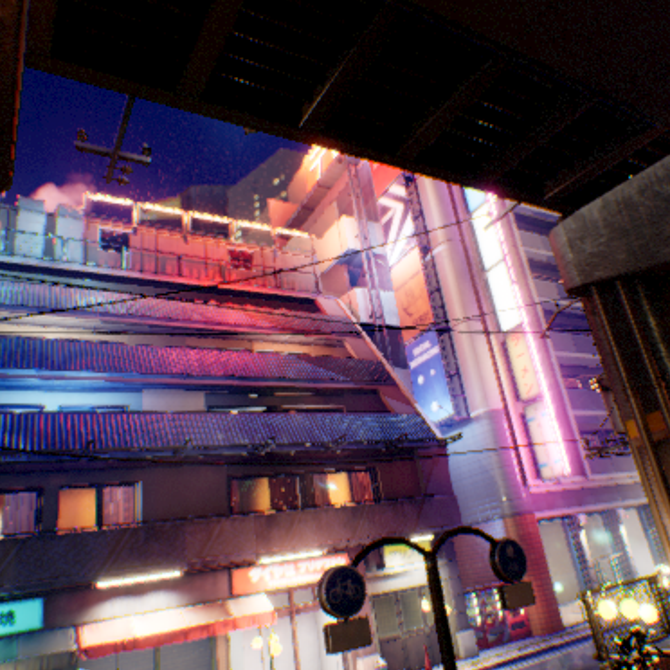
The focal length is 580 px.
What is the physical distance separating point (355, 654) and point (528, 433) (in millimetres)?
11936

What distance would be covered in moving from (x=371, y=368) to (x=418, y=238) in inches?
356

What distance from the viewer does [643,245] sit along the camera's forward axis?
9.99 m

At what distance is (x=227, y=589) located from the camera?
17601 mm

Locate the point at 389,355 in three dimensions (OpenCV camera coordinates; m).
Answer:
(2.98, 1.07, 29.88)

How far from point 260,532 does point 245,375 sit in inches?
247

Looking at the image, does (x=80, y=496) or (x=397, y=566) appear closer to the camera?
(x=80, y=496)

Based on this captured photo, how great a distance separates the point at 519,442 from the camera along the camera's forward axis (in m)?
24.9

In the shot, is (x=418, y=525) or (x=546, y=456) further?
(x=546, y=456)

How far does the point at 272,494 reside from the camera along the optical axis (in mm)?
20332

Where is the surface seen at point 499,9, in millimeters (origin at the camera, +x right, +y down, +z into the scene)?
(1562, -3050, 5240)

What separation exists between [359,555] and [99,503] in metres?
13.2

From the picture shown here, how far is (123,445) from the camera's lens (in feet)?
56.0

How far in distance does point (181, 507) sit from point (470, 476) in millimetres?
13504

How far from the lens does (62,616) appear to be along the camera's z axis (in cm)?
1555

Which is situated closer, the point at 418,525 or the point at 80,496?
the point at 80,496

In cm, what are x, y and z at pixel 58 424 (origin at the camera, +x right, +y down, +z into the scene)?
(-776, 252, 1704)

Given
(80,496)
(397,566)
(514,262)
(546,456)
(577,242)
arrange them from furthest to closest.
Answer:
(514,262)
(546,456)
(397,566)
(80,496)
(577,242)

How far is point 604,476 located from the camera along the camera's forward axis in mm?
26863

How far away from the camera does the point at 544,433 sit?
24.6m

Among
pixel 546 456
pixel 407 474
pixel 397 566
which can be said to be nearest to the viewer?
pixel 397 566

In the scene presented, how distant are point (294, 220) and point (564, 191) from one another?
31.0m

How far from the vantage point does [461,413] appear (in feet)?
88.1
